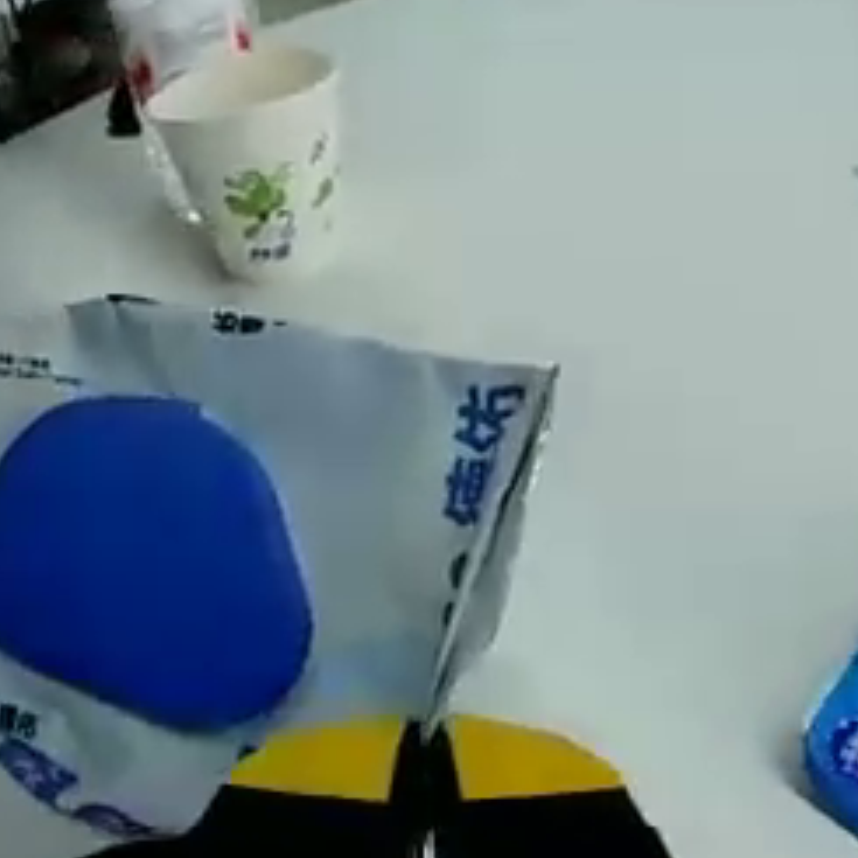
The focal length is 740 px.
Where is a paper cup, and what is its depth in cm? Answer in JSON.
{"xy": [250, 120], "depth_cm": 24.7}
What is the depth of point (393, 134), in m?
0.395
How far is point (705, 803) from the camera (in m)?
0.144
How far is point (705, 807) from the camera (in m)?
0.143
